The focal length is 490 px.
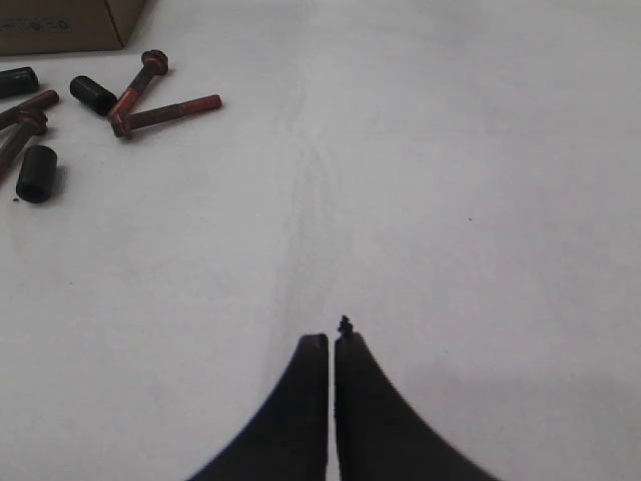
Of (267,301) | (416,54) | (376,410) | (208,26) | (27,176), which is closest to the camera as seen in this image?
(376,410)

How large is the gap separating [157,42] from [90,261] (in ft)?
0.788

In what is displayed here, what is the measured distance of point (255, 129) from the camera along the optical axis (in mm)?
346

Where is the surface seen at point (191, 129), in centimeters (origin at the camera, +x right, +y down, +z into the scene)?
(-9.4, -6.3, 34.8)

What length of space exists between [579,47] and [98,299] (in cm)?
39.5

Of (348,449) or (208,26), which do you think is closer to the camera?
(348,449)

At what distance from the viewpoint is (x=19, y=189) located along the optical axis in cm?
29.3

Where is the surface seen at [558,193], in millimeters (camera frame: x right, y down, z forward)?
(137, -15, 293)

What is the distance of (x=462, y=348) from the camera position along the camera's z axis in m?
0.229

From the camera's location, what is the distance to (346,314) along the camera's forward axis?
24.3 cm

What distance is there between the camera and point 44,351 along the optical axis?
236mm

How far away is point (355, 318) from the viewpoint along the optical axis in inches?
9.48

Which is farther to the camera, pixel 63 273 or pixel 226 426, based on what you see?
pixel 63 273

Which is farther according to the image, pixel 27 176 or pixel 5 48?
pixel 5 48

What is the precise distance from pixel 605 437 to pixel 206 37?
1.332ft

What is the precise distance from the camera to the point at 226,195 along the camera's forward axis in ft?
0.990

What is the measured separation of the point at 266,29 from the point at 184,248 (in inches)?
9.88

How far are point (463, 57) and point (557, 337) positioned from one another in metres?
0.249

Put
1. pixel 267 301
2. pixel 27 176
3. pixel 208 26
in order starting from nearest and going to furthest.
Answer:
pixel 267 301 → pixel 27 176 → pixel 208 26

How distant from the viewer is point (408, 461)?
69 mm

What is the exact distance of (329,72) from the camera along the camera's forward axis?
391 millimetres

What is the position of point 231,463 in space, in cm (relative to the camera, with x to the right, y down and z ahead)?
(-1.3, 3.4, 6.8)

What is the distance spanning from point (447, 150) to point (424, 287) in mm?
110
